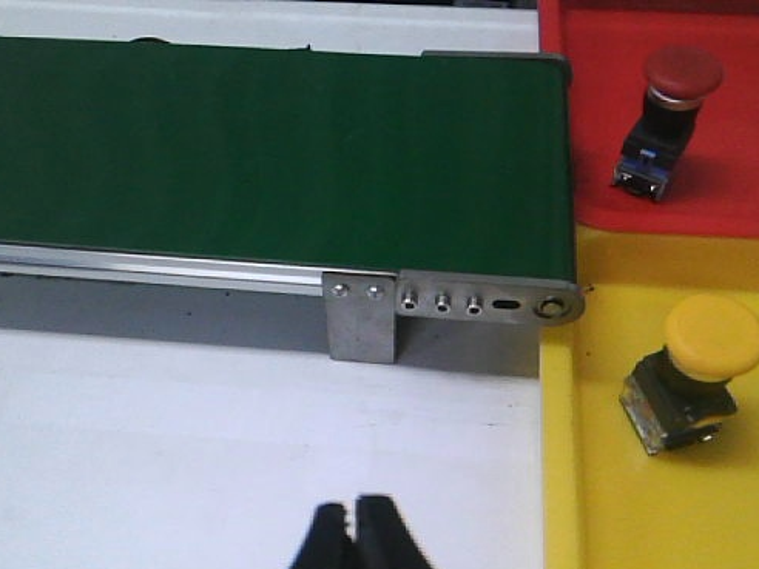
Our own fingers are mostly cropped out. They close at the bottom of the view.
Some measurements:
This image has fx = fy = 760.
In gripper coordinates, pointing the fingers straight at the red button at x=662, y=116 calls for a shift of 15.8 centimetres right and 4.6 centimetres up.
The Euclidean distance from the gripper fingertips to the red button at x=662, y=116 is 35.7 centimetres.
